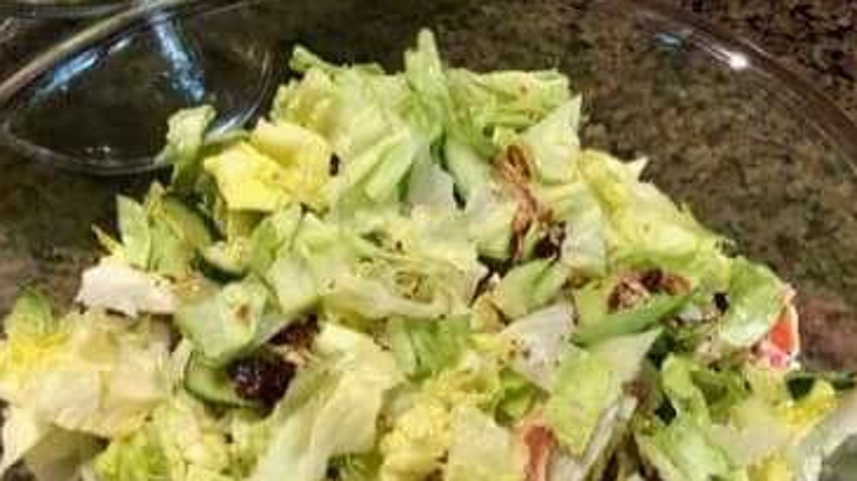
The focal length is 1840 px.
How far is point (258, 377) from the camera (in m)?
0.638
